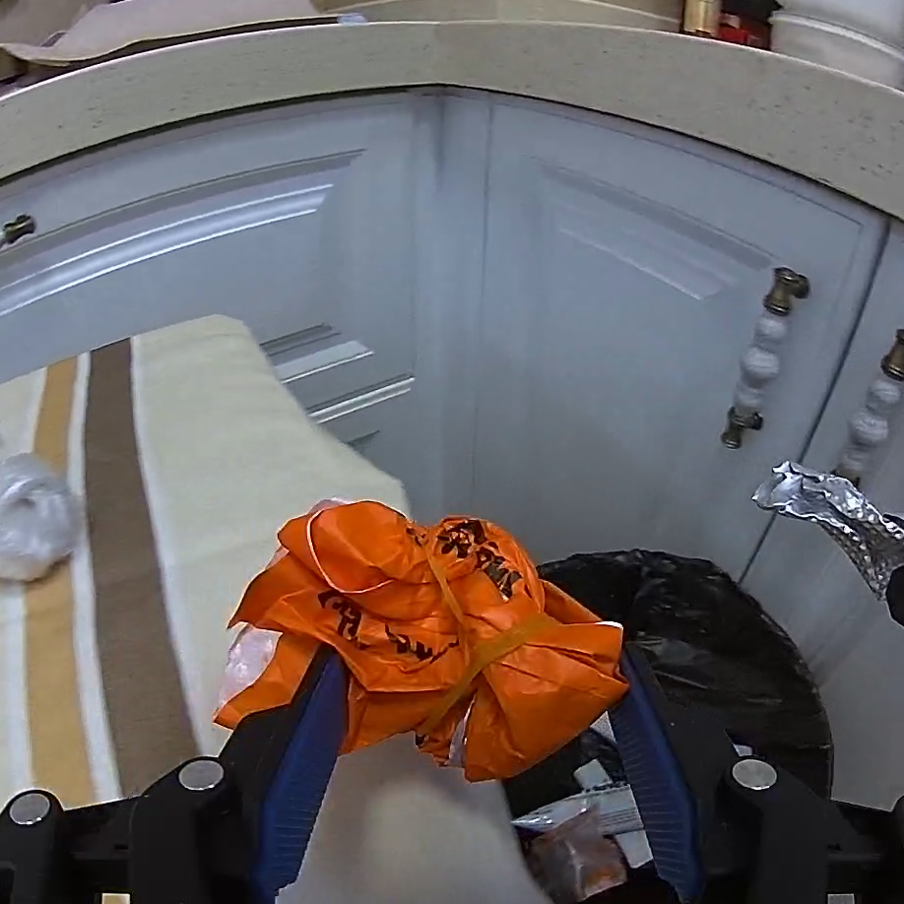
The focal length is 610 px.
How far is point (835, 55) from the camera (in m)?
0.441
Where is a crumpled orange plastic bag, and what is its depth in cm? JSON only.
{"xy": [441, 636], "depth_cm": 10.6}
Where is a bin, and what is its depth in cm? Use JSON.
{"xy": [737, 661], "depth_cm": 42.4}
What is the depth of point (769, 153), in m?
0.243
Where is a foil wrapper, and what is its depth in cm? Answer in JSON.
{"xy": [845, 518], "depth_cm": 15.5}
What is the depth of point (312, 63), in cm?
35.8
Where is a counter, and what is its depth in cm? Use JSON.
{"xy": [481, 60], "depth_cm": 37.3}
